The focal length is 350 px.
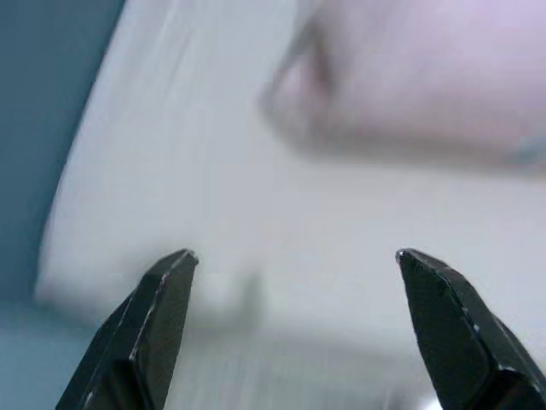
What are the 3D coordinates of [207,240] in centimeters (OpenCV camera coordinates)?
(-7.0, 3.7, 35.7)

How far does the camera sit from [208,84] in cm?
41.8

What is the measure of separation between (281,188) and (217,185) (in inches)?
2.77

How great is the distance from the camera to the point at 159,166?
0.392 metres

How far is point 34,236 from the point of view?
0.407 meters

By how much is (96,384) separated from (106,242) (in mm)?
356

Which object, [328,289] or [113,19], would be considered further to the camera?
[113,19]

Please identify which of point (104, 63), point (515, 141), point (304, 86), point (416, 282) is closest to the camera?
point (416, 282)

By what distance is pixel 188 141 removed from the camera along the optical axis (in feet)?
1.298

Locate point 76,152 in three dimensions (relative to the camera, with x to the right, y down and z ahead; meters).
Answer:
(-0.244, -0.064, 0.424)

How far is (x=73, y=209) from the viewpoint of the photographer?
40.3 centimetres

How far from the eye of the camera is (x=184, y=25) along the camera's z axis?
0.462m

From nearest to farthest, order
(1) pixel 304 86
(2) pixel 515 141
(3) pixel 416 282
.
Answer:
(3) pixel 416 282 < (2) pixel 515 141 < (1) pixel 304 86

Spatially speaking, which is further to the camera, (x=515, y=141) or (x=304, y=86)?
(x=304, y=86)

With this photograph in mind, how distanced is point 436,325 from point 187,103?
0.388 metres

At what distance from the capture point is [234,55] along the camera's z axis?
42.5cm

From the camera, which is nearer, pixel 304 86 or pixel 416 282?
pixel 416 282

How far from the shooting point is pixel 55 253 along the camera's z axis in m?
0.400

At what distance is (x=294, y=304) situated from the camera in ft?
1.098

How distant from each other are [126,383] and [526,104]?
0.340 metres

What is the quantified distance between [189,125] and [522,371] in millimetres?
388

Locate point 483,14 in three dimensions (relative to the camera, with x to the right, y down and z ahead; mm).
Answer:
(146, -133, 243)

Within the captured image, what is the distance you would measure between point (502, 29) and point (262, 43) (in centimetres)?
25.9
